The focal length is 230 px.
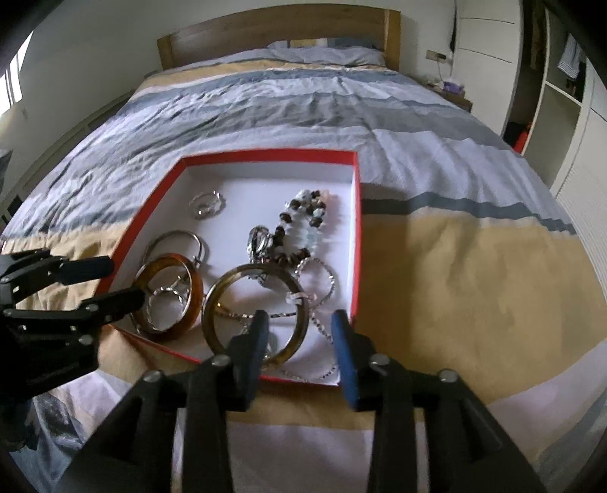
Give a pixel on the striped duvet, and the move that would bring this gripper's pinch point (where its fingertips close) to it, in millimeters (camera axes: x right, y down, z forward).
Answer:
(454, 246), offset (132, -44, 39)

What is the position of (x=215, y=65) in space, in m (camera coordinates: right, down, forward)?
(-0.521, -1.172, 1.009)

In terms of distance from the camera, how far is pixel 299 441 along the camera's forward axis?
0.101 meters

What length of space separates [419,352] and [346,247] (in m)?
0.100

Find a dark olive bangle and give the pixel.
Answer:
[212,303]

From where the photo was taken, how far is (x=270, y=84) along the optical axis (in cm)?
63.5

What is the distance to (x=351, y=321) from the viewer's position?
12.1cm

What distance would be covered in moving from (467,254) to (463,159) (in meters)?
0.190

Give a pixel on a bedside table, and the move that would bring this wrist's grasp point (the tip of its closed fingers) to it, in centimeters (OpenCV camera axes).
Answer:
[463,102], offset (114.0, -109.8, 92.1)

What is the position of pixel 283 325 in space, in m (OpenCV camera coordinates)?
(-0.011, 0.048, 0.153)

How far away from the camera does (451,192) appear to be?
0.210m

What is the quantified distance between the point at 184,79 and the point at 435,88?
1.673m

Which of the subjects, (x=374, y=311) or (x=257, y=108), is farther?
(x=257, y=108)

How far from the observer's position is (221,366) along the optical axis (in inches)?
2.88

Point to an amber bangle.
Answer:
(195, 282)

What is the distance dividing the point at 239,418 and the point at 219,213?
187 mm

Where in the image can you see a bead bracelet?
(306,219)

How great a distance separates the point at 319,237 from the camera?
19.6 centimetres

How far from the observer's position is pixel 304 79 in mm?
671

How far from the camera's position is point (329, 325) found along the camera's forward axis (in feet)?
0.494

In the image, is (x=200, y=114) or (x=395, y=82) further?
(x=395, y=82)

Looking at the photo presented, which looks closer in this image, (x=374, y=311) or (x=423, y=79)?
(x=374, y=311)

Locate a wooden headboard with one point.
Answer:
(277, 35)
